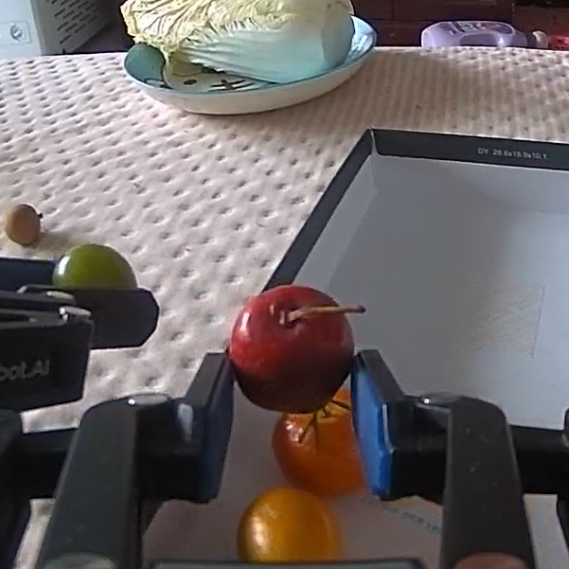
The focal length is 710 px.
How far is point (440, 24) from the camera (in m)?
1.727
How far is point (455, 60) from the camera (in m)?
0.571
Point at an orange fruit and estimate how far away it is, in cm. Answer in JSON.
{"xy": [283, 527], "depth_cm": 18.9}
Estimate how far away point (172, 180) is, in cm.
44.0
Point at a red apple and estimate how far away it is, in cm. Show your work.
Position in the image: (293, 340)
Opposite edges: (278, 410), (304, 286)
Apparent size = sqrt((304 - 278)^2 + (410 - 286)^2) = 127 px
Real size: about 2.6 cm
Depth = focal length * real size / apparent size = 710 * 2.6 / 127 = 14.5 cm
